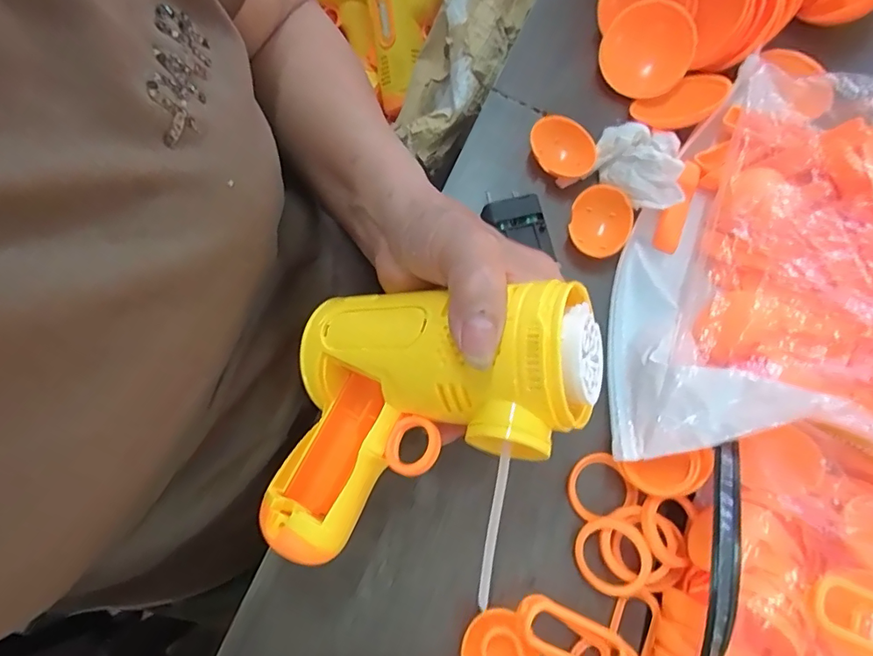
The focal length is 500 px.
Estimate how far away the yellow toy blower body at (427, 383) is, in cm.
21.3
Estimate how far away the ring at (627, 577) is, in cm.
24.5
